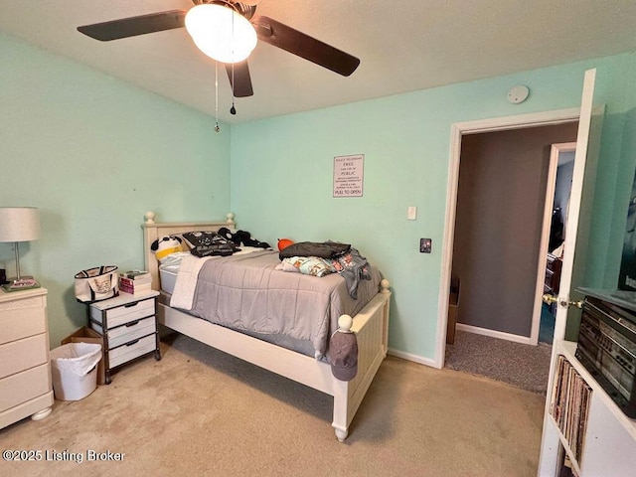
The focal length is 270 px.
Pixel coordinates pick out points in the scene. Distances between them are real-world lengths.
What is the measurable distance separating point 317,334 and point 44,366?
1670 millimetres

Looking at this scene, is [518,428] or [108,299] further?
[108,299]

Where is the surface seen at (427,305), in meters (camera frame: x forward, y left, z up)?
(2.33, -0.95, -0.58)

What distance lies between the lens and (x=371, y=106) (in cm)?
242

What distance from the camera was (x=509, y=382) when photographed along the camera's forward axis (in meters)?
2.12

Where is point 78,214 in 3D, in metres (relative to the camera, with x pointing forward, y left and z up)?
(2.09, 1.85, 0.19)

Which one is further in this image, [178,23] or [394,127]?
[394,127]

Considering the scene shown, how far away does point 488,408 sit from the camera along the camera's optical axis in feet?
6.03

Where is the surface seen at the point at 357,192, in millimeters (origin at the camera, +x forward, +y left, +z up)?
(2545, -368, 434)

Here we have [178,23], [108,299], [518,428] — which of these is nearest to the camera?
[178,23]

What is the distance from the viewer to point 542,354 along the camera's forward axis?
257 centimetres

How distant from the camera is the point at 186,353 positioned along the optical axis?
245 centimetres

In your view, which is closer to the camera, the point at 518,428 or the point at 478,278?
the point at 518,428

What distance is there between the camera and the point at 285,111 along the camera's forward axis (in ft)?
9.12

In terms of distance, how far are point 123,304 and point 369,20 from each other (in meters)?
2.48

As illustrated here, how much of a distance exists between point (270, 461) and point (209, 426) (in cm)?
46

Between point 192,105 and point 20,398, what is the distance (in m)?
2.58

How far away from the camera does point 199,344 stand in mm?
2619

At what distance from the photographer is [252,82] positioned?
2.17 m

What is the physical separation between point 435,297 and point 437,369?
0.61 meters

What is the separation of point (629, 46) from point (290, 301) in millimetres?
2510

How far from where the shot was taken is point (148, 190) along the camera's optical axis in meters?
2.52

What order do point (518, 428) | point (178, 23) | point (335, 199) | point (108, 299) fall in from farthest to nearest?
point (335, 199), point (108, 299), point (518, 428), point (178, 23)
